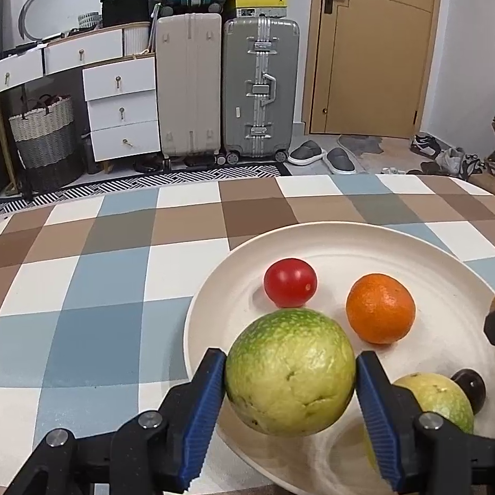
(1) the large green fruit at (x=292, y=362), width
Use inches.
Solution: Close to 1.8 inches.
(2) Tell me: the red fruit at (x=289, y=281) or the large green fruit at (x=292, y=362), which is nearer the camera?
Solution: Looks like the large green fruit.
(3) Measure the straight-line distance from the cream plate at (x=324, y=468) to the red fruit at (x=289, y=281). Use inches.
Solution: Roughly 4.1 inches.
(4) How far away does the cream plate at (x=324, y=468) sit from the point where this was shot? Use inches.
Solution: About 5.0 inches from the camera.
